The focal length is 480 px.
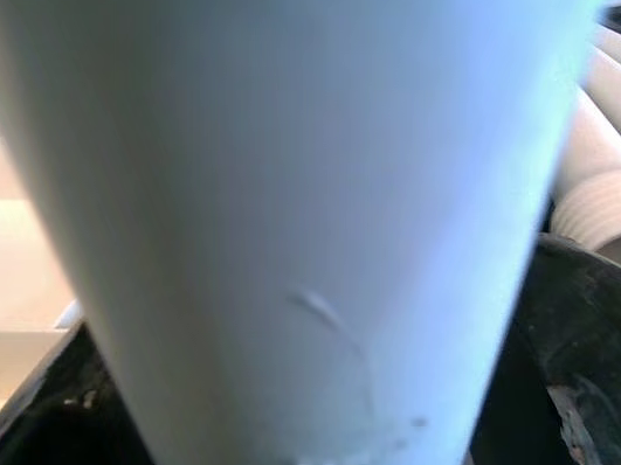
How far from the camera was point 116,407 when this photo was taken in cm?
6.2

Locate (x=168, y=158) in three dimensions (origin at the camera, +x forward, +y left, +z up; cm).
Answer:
(5.2, 1.5, 0.8)

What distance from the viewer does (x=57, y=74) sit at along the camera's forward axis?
0.052 meters

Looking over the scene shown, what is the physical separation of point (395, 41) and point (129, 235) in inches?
1.47

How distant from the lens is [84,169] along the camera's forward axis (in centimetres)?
5.5

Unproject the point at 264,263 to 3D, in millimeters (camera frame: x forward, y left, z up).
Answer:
(55, 5, -4)

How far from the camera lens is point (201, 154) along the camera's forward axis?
5.1 centimetres

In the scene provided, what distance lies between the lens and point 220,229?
5.4cm

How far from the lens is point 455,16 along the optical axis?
0.050m

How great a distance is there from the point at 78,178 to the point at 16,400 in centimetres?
2.9

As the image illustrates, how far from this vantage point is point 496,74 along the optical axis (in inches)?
2.17

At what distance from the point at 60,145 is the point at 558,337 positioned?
0.065 m

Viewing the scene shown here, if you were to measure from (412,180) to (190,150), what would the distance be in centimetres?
2.5

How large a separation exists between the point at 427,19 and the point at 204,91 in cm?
2.5

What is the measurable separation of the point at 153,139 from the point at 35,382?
1.42 inches

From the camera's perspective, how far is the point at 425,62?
0.050 meters

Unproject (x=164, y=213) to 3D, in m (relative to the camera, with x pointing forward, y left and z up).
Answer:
(0.054, 0.016, 0.002)

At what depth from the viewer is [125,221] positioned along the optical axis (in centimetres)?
5.6
